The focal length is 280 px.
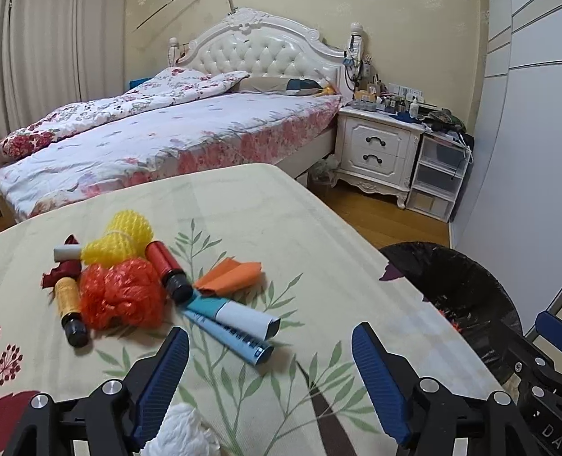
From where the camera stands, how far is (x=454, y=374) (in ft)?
0.518

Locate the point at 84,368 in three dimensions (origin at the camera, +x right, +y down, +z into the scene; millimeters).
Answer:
(-148, 101, 147)

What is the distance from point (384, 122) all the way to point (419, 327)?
1567 mm

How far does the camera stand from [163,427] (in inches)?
3.90

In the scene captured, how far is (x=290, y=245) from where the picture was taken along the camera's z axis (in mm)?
282

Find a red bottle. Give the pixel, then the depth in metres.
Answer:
(167, 264), 0.219 metres

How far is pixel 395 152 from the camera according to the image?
156.4 centimetres

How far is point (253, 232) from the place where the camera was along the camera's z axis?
300 mm

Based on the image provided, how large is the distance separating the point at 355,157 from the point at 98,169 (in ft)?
4.962

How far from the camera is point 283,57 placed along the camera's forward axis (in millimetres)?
1891

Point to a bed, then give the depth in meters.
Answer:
(185, 138), 0.714 meters

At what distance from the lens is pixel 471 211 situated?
1162 mm

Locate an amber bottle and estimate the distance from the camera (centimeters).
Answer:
(69, 305), 17.3 centimeters

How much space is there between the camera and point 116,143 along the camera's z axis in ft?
2.272

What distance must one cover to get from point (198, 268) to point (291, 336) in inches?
4.42

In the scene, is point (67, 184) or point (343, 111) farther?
point (343, 111)

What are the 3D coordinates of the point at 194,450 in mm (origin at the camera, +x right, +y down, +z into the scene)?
(-41, 103, 94)

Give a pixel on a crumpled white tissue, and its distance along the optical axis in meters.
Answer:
(180,447), 0.092 meters

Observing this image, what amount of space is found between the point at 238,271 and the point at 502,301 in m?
0.399

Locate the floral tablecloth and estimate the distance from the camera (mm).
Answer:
(356,273), 249 mm

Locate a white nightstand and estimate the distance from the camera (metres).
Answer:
(376, 150), 1.613 metres

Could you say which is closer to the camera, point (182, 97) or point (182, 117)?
point (182, 117)

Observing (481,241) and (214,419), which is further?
(481,241)
